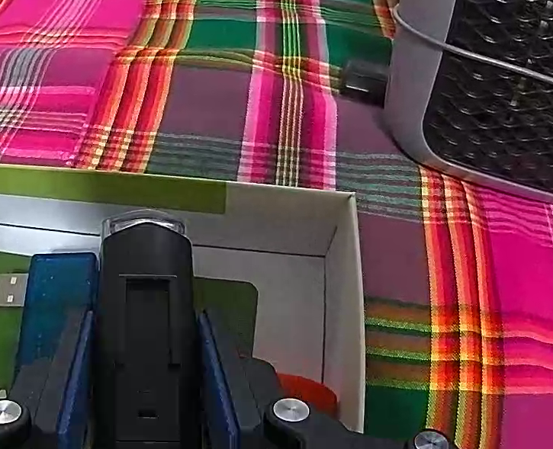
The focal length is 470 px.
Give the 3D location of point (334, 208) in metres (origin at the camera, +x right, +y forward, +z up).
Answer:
(0.017, 0.139, 0.005)

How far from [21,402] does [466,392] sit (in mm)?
131

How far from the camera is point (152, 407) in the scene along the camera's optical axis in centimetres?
9.9

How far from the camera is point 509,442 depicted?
0.434ft

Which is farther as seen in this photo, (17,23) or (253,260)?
(17,23)

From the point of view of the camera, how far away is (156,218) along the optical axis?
0.124 meters

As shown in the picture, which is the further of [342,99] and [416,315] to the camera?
[342,99]

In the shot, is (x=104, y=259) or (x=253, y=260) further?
(x=253, y=260)

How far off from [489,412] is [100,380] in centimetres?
12.3

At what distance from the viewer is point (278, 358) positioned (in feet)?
0.458

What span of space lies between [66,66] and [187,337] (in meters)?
0.162

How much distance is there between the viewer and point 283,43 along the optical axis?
236 mm

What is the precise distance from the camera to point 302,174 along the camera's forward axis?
0.186m

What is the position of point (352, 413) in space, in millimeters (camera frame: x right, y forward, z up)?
(20, 103, -43)

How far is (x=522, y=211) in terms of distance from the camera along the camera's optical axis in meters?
0.187

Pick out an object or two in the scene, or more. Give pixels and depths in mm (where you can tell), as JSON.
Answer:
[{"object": "box", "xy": [341, 271], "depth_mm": 136}, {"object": "plaid cloth", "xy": [66, 67], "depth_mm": 203}, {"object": "grey fan heater", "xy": [533, 28]}]

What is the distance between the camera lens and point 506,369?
146 millimetres

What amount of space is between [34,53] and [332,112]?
154 millimetres
